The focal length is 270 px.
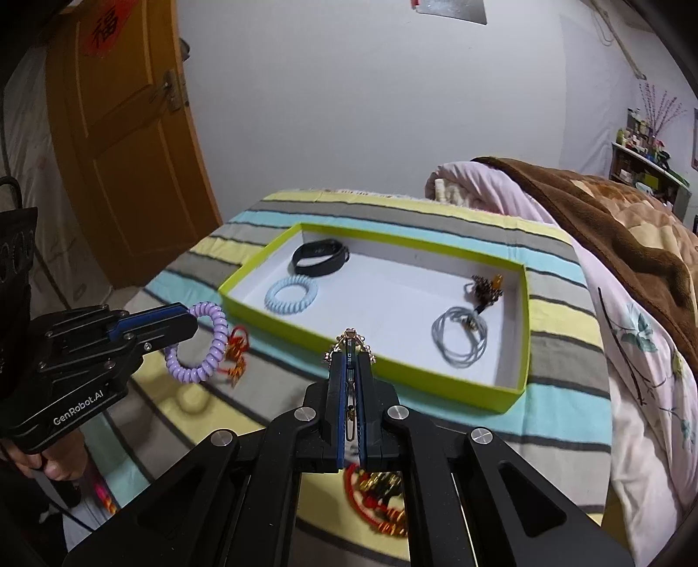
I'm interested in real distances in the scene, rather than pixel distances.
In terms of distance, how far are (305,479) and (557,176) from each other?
805 mm

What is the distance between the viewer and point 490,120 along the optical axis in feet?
3.497

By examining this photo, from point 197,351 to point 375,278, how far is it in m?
0.201

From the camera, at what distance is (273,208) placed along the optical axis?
1.569 feet

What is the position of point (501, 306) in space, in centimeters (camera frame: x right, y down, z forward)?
(15.3, 1.4, 23.5)

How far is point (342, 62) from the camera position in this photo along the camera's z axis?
887 millimetres

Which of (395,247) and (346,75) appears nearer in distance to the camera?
(395,247)

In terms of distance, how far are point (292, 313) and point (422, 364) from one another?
131 mm

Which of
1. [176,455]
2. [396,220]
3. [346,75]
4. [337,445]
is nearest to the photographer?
[337,445]

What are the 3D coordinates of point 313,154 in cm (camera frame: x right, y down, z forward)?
(-16.3, -68.1, 118.8)

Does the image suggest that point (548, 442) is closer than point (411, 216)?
Yes

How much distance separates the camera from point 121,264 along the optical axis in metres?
1.178

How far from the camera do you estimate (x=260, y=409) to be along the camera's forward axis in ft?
0.611

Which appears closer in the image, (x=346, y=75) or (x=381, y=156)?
(x=346, y=75)

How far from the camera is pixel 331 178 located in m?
1.278

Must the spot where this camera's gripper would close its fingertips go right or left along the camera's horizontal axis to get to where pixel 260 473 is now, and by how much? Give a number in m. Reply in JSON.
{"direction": "left", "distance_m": 0.022}

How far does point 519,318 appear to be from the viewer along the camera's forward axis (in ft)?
0.672

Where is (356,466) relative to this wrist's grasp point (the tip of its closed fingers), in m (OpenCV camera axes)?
(0.005, 0.075, 0.017)

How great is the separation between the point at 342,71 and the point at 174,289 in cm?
119.1

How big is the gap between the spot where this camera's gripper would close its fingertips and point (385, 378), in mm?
76

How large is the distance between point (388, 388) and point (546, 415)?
15.4 cm

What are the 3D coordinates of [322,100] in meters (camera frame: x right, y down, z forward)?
(-0.116, -0.894, 1.009)

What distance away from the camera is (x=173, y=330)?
5.49 inches

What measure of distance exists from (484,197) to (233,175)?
3.963ft

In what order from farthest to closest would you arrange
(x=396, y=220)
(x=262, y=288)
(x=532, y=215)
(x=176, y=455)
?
(x=532, y=215) → (x=396, y=220) → (x=262, y=288) → (x=176, y=455)

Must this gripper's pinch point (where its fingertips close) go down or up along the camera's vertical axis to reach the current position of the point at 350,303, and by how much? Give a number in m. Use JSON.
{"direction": "up", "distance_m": 0.026}

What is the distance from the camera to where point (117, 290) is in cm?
127.4
